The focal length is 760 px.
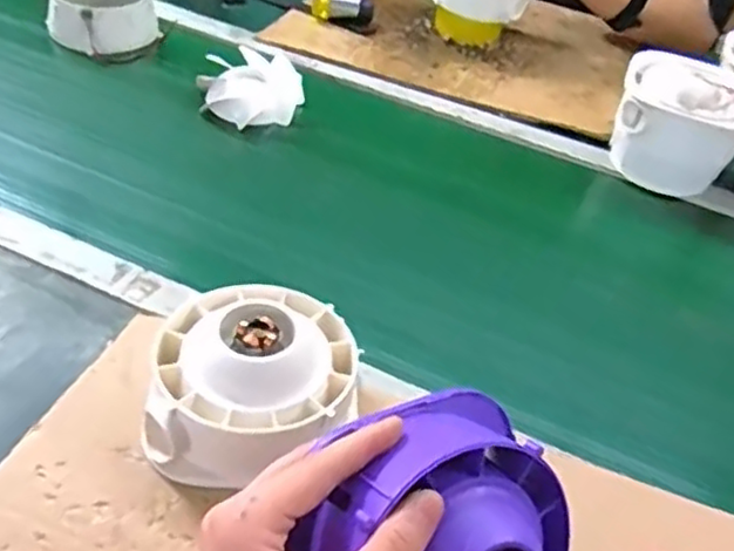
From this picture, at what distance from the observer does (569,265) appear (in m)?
0.844

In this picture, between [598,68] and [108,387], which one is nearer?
[108,387]

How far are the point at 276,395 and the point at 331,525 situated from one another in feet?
0.451

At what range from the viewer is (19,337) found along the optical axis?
0.544 metres

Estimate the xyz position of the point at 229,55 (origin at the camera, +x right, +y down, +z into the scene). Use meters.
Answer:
(-0.151, -0.241, 0.837)

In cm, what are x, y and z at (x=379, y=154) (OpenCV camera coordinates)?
(1.4, -13.7, 86.2)

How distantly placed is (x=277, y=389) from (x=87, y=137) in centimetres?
45.8

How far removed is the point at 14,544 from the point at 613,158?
678 mm

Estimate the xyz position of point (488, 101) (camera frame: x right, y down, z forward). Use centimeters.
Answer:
(14.3, -20.5, 90.1)

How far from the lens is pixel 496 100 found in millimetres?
896

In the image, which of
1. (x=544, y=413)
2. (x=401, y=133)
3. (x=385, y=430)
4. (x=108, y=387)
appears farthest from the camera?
(x=401, y=133)

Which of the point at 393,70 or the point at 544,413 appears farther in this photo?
the point at 393,70

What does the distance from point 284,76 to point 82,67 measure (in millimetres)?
242

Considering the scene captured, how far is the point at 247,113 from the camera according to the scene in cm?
80.2

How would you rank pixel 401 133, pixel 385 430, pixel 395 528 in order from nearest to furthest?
pixel 395 528, pixel 385 430, pixel 401 133

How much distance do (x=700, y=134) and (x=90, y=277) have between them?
0.587 metres

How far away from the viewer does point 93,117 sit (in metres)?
0.818

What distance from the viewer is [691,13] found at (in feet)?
3.260

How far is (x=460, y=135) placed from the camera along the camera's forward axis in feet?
2.881

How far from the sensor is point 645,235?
0.811 meters

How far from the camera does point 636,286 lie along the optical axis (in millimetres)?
801

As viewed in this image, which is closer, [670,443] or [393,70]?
[670,443]

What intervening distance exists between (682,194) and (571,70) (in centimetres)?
25.5
